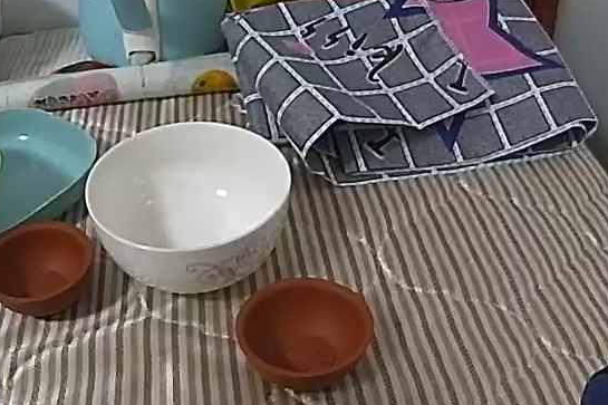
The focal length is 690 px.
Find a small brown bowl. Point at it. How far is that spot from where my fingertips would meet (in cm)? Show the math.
Where the fingertips would meet: pixel (294, 357), depth ≈ 12.9 cm
Small brown bowl: pixel (304, 333), depth ≈ 37.3 cm
Forward = object depth - fingertip depth = 37.3 - 12.9 = 24.4 cm
Right of the fingertips ≈ 0.7 cm
Down from the fingertips ≈ 5.5 cm
Straight-line distance = √(forward² + right² + down²) = √(24.4² + 0.7² + 5.5²) = 25.0 cm
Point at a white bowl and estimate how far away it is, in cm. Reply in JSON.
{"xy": [185, 201], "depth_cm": 44.4}
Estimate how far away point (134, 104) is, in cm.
58.6
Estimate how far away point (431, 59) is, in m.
0.54
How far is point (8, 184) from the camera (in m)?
0.49
